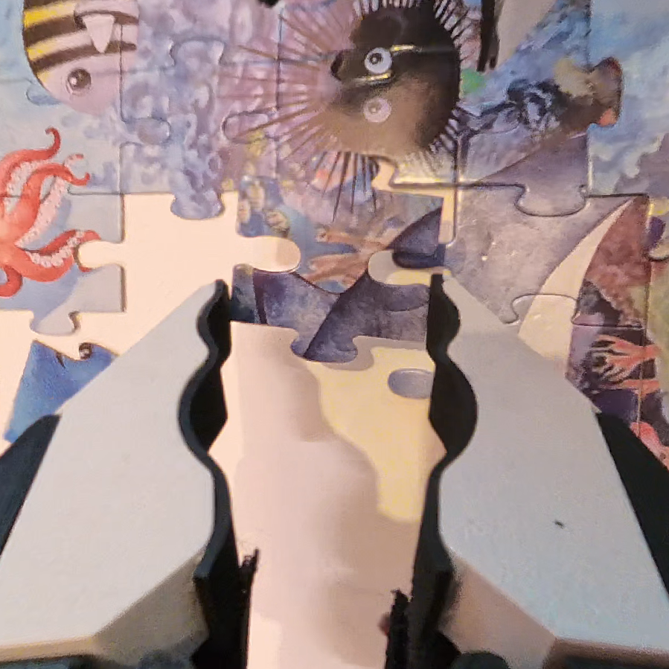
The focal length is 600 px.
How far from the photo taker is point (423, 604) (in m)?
0.07

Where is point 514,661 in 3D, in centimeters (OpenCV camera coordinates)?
(2.0, 3.6, 6.4)

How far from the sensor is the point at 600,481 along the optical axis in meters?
0.08

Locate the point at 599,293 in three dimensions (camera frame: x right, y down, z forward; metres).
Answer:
(0.066, -0.010, 0.150)

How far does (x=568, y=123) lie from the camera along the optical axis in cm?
15.0

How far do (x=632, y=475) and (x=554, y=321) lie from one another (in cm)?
7.7

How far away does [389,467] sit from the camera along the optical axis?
16.4cm

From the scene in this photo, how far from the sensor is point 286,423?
0.17 m

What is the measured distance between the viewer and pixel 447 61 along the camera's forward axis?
15.5 centimetres

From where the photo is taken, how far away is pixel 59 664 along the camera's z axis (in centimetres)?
5.9

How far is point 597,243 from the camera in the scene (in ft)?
0.49

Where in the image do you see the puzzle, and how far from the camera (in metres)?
(388, 111), 0.159 metres
